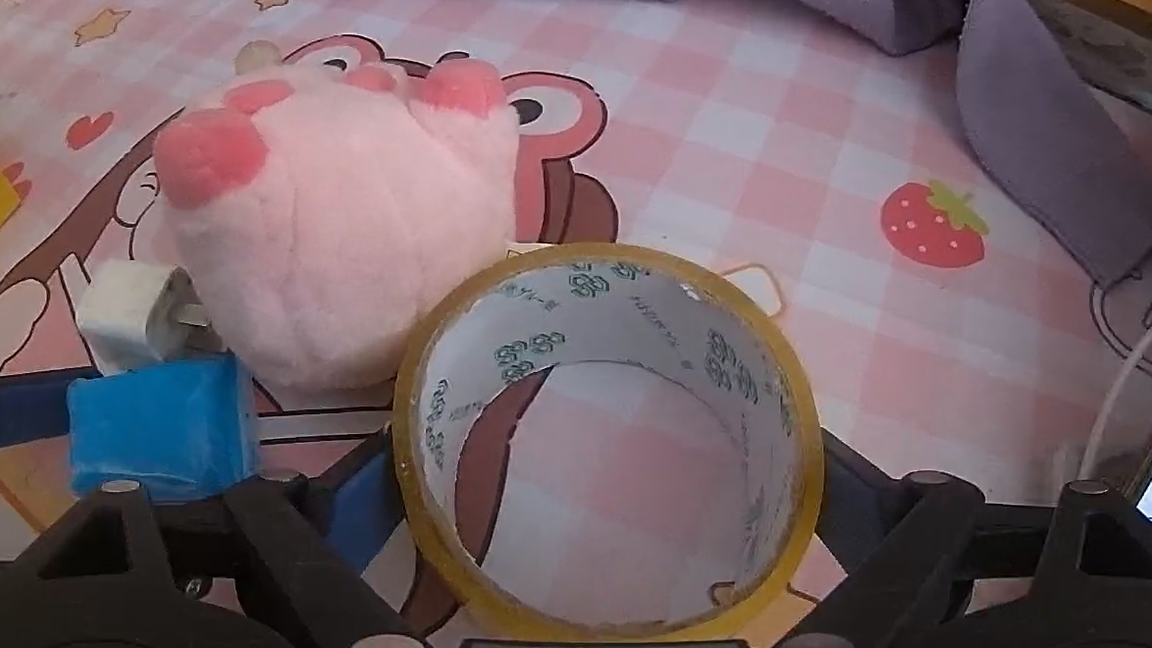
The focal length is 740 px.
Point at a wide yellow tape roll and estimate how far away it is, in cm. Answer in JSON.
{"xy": [590, 300], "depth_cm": 15.5}
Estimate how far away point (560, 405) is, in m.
0.182
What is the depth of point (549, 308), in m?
0.157
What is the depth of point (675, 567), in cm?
15.6
